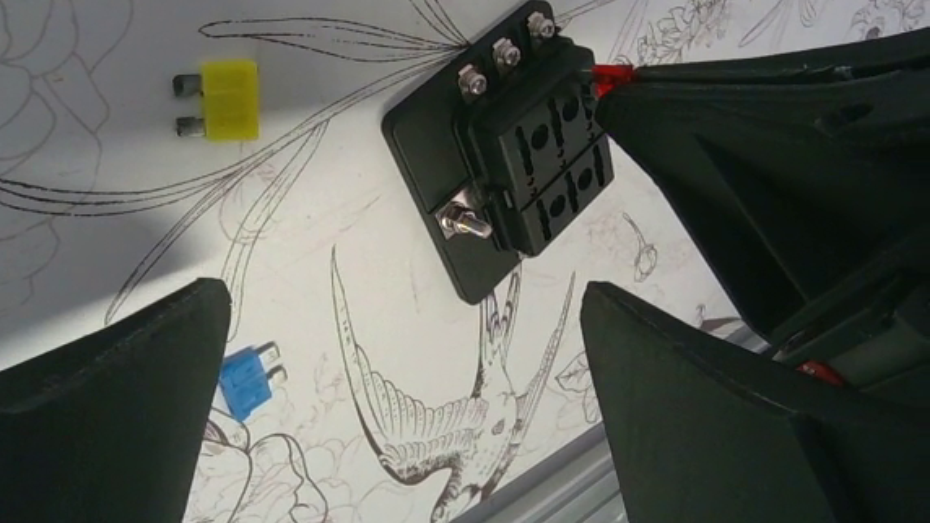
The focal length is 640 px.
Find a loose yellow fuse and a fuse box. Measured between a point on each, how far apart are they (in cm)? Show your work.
Loose yellow fuse: at (228, 96), depth ~ 14.7 cm
Fuse box: at (517, 148), depth ~ 19.2 cm
Difference in the image plane ~ 7.5 cm
Depth difference = 19.2 - 14.7 = 4.5 cm
Total distance = sqrt(difference in the image plane**2 + depth difference**2) = sqrt(7.5**2 + 4.5**2) = 8.7 cm
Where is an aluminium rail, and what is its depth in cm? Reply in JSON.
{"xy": [587, 522], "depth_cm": 38.4}
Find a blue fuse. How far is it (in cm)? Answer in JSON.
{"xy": [247, 382], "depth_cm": 18.1}
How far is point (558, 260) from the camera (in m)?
0.265
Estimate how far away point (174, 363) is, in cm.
11.5
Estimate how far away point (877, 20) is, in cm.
40.3
